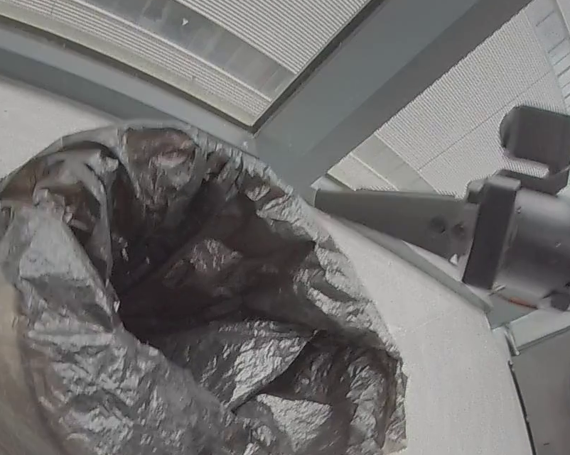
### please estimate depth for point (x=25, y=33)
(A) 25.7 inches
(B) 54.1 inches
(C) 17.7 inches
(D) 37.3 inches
C

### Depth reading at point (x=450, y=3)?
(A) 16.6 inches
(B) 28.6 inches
A

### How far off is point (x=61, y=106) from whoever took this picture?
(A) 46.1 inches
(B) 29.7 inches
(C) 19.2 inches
C

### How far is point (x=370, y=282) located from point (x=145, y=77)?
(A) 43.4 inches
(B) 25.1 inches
B

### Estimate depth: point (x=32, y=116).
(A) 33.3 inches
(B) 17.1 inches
B

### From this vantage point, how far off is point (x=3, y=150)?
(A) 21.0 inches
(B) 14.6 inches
B

